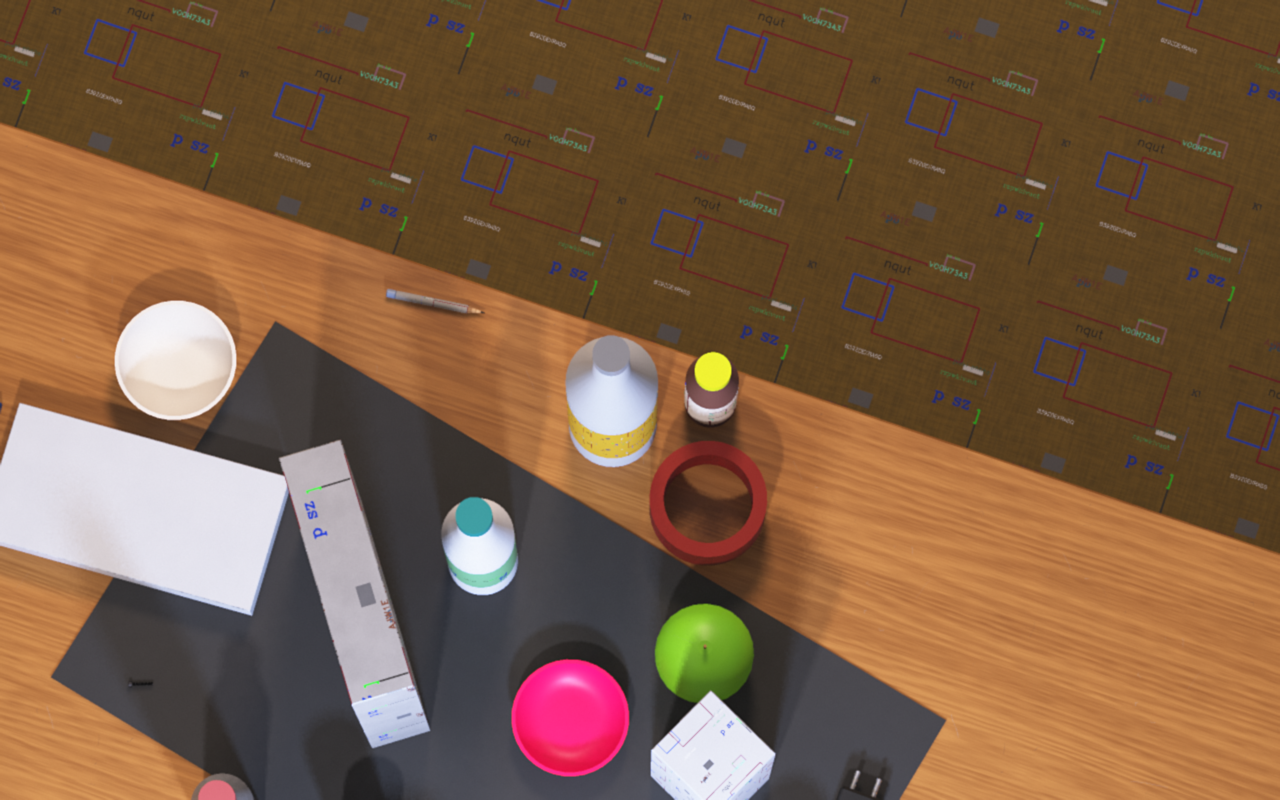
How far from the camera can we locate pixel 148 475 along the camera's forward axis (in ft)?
13.06

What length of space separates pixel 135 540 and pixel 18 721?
183mm

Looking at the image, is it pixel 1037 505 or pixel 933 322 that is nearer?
pixel 1037 505

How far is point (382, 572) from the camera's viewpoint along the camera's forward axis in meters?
3.95

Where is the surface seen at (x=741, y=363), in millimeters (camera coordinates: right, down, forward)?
(107, -38, 4919)

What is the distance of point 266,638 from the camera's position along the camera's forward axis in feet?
13.06

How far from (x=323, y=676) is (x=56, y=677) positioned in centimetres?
22.7

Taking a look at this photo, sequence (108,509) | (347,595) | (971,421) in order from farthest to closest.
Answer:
1. (971,421)
2. (108,509)
3. (347,595)

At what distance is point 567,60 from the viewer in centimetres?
498.1

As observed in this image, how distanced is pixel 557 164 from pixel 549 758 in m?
1.15

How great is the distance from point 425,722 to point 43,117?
1289 millimetres

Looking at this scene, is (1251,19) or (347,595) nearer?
(347,595)

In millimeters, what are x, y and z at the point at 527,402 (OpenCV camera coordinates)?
(-97, 2, 4021)

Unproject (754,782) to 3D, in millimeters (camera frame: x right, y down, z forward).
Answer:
(94, 315, 3846)

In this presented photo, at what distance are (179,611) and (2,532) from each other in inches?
6.47

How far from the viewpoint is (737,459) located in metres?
3.96

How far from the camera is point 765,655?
3.98 meters

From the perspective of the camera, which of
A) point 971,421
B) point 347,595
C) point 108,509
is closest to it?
point 347,595

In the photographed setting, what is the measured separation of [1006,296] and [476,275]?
560mm

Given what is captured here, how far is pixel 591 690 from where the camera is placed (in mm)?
3967

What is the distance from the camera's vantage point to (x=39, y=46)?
498.3cm

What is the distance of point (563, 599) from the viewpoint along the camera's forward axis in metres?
3.99
